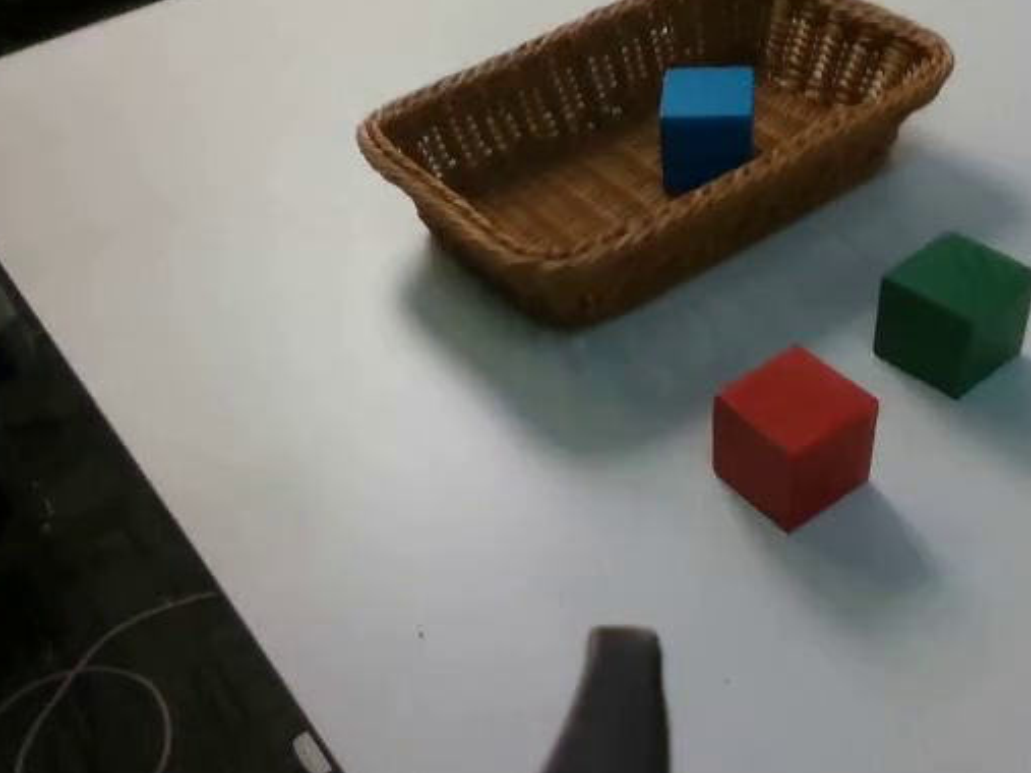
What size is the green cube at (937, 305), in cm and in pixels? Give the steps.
Physical size ≈ 7.5 cm
Edges: (885, 279), (1020, 346)
Apparent size = √((1020 - 885)² + (346 - 279)²) = 151 px
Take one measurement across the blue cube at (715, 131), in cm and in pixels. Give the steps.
Physical size ≈ 4.8 cm
Edges: (661, 131), (751, 131)
Apparent size = 751 - 661 = 90 px
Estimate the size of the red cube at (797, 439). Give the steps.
Physical size ≈ 7.1 cm
Edges: (731, 385), (856, 486)
Apparent size = √((856 - 731)² + (486 - 385)²) = 161 px
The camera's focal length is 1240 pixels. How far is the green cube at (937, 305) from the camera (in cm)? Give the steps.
Depth = focal length · physical size / apparent size = 1240 · 7.5 / 151 = 61.6 cm
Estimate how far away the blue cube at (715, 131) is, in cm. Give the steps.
Depth = focal length · physical size / apparent size = 1240 · 4.8 / 90 = 66.1 cm
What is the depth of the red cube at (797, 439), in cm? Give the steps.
Depth = focal length · physical size / apparent size = 1240 · 7.1 / 161 = 54.7 cm
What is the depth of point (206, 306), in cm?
68.1
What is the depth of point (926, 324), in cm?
57.2
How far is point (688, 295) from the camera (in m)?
0.66
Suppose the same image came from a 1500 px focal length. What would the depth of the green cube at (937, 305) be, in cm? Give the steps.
Depth = focal length · physical size / apparent size = 1500 · 7.5 / 151 = 74.5 cm
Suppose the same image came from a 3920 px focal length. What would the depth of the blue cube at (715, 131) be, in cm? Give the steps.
Depth = focal length · physical size / apparent size = 3920 · 4.8 / 90 = 209.1 cm
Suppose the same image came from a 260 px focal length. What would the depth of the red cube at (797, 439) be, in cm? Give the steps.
Depth = focal length · physical size / apparent size = 260 · 7.1 / 161 = 11.5 cm
